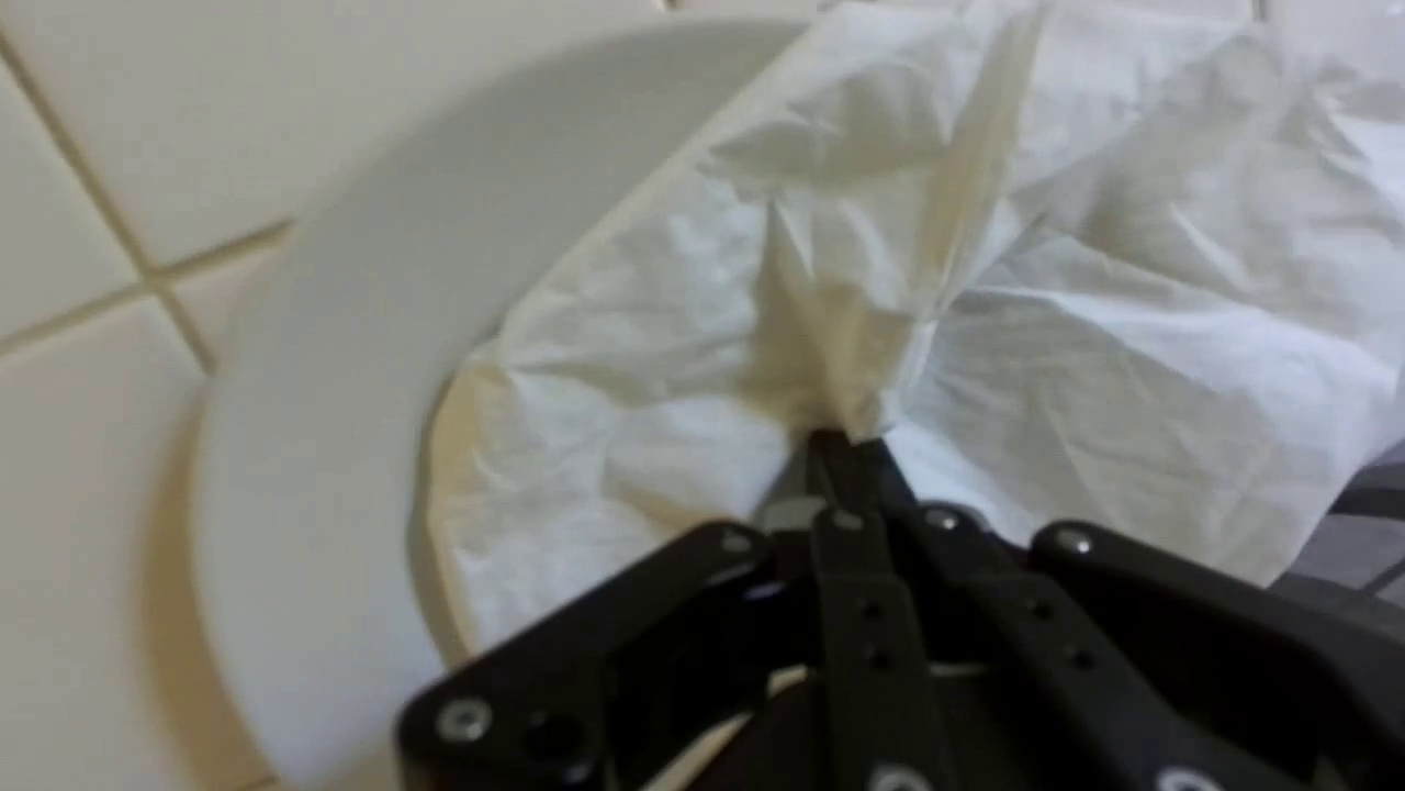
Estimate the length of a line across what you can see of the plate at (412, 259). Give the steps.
Actual span ≈ 14.9 cm
Edge pixels: (236, 704), (587, 45)
Span in pixels = √((587 − 236)² + (704 − 45)²) = 747 px
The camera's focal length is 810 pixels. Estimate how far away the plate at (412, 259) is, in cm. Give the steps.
Depth = focal length × actual span ÷ span in pixels = 810 × 14.9 ÷ 747 = 16.2 cm
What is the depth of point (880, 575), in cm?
10.7
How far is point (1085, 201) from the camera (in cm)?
16.5
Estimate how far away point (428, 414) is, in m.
0.167
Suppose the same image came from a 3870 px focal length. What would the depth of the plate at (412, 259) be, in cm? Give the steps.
Depth = focal length × actual span ÷ span in pixels = 3870 × 14.9 ÷ 747 = 77.2 cm
